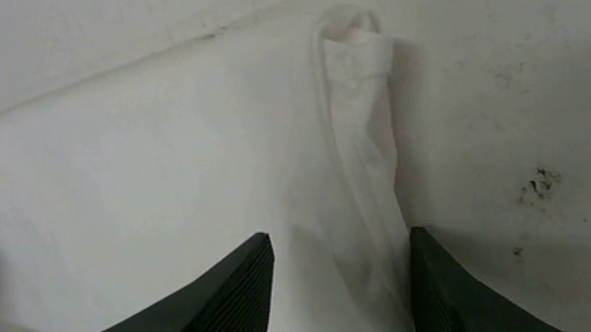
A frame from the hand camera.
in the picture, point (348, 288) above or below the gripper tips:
Below.
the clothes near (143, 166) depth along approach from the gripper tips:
6 centimeters.
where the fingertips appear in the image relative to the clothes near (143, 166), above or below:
Below.
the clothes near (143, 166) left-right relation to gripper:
Left.
